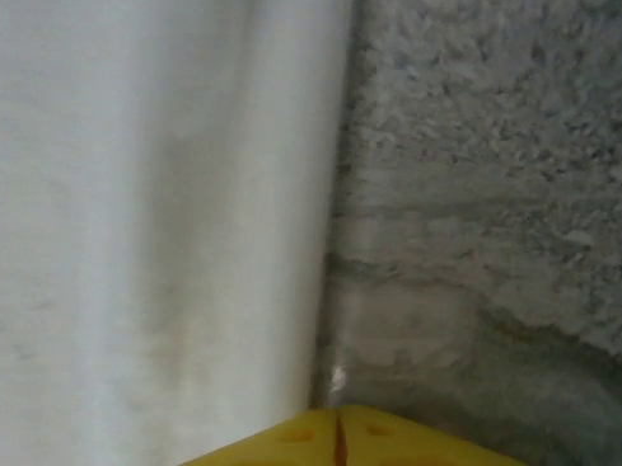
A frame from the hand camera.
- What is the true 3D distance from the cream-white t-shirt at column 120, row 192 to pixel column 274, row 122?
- About 4.2 cm
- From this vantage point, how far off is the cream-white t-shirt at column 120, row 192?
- About 10.5 cm
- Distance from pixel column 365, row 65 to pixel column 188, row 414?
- About 8.1 cm
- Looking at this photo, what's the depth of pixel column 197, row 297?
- About 10.0 cm
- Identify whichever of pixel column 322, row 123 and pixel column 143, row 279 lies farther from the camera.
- Pixel column 143, row 279
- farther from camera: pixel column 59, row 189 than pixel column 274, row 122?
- Yes
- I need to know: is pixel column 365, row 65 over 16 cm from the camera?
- No
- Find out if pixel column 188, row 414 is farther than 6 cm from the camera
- Yes
